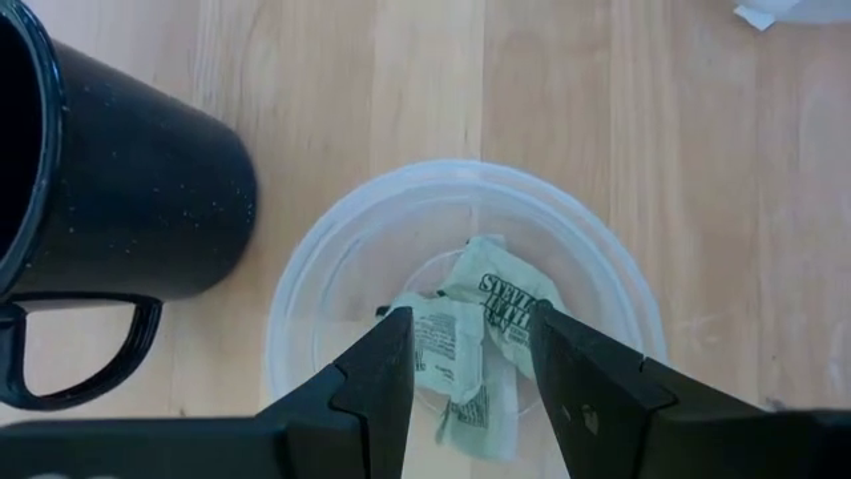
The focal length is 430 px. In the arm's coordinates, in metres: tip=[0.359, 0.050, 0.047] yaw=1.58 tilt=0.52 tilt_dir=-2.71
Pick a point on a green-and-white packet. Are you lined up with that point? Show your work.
Green-and-white packet: pixel (495, 281)
Going straight down, the gripper lands at: (486, 313)
Offset right in the image ≈ 0.003 m
Offset up in the image ≈ 0.012 m
Image right, in the arm's axes = (cos(yaw), sin(yaw)) = (cos(1.58), sin(1.58)) = (-0.009, 1.000)
Image up, in the arm's axes = (-sin(yaw), cos(yaw)) = (-1.000, -0.009)
Move = offset right × image right + offset up × image up = 0.003 × (-0.009, 1.000) + 0.012 × (-1.000, -0.009) = (-0.012, 0.003) m
New position = tip + move = (0.359, 0.050) + (-0.012, 0.003) = (0.347, 0.053) m
Distance to move = √((-0.012)² + 0.003²) = 0.012 m
Lined up (within 0.02 m)? 0.012 < 0.02, so yes
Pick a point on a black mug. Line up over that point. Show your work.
Black mug: pixel (128, 181)
Going straight down, the gripper lands at: (486, 313)
Offset right in the image ≈ -0.103 m
Offset up in the image ≈ 0.041 m
Image right, in the arm's axes = (cos(yaw), sin(yaw)) = (cos(1.58), sin(1.58)) = (-0.009, 1.000)
Image up, in the arm's axes = (-sin(yaw), cos(yaw)) = (-1.000, -0.009)
Move = offset right × image right + offset up × image up = -0.103 × (-0.009, 1.000) + 0.041 × (-1.000, -0.009) = (-0.040, -0.103) m
New position = tip + move = (0.359, 0.050) + (-0.040, -0.103) = (0.319, -0.053) m
Distance to move = √((-0.040)² + (-0.103)²) = 0.110 m
Already lined up (within 0.02 m)? 0.110 ≥ 0.02, so no
